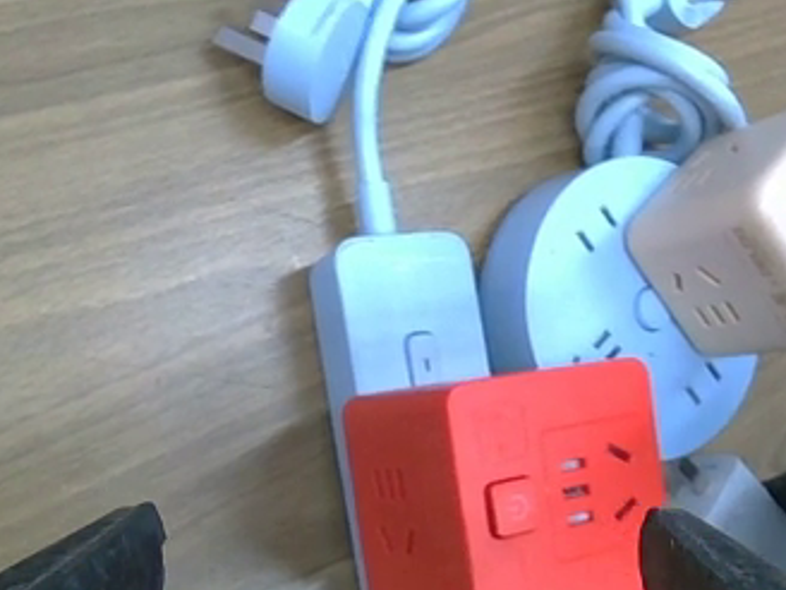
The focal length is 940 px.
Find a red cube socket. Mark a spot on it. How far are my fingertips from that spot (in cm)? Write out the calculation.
Where the fingertips would meet: at (401, 526), depth: about 14.9 cm
Red cube socket: at (504, 492), depth: about 20.8 cm
Forward = object depth - fingertip depth = 20.8 - 14.9 = 5.9 cm
Right of the fingertips: about 2.0 cm
Down from the fingertips: about -0.1 cm
Distance = sqrt(forward^2 + right^2 + down^2) = sqrt(5.9^2 + 2.0^2 + (-0.1)^2) = 6.2 cm
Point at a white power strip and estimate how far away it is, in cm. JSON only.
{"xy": [396, 303], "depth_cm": 26.6}
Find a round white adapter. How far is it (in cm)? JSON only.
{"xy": [566, 300], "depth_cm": 29.0}
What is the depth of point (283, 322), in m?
0.28
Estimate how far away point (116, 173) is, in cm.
25.9
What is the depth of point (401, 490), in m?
0.23
